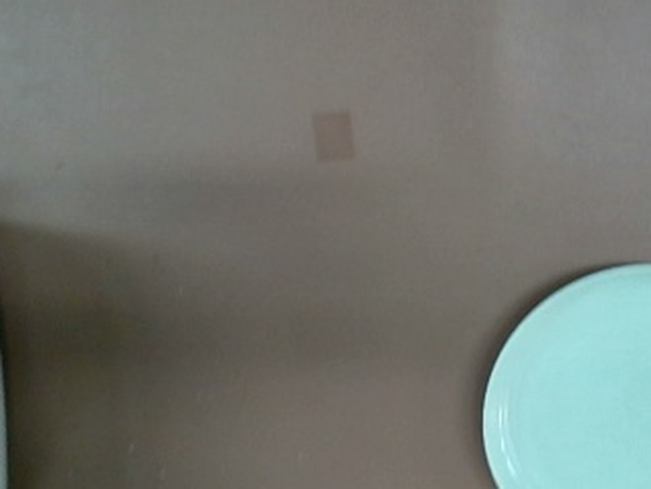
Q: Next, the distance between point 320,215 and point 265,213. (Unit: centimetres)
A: 3
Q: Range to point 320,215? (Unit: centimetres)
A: 50
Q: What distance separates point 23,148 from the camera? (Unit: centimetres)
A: 53
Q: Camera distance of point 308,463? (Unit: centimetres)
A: 53
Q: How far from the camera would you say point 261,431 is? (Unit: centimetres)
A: 53
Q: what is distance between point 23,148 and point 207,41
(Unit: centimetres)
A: 14
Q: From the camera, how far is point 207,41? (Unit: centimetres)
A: 49
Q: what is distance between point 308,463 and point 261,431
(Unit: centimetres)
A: 4
